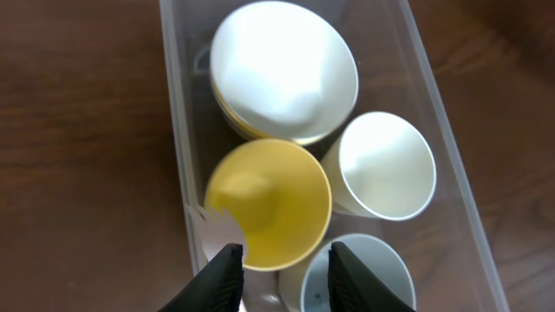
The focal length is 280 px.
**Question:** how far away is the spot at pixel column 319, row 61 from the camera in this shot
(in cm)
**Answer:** 25.7cm

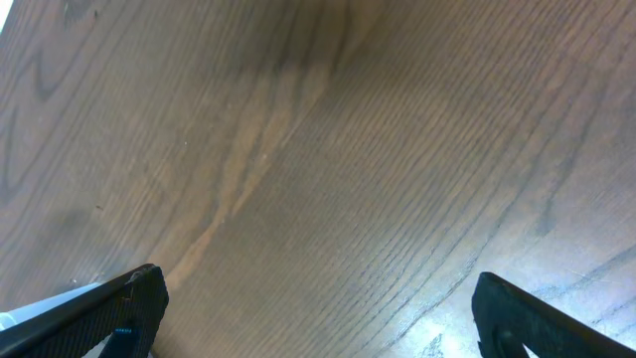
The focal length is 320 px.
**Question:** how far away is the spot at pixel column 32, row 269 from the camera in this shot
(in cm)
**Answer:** 37.7cm

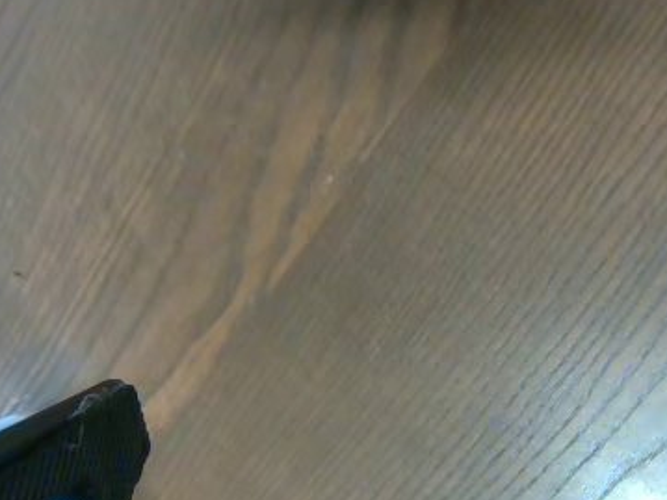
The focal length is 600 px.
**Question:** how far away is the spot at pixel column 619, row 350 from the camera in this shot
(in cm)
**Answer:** 22.3cm

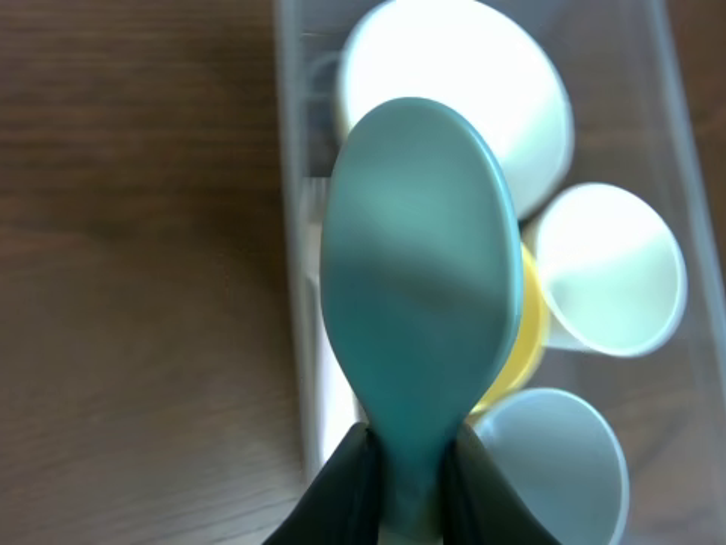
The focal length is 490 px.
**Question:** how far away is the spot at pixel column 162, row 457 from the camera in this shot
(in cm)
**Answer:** 23.6cm

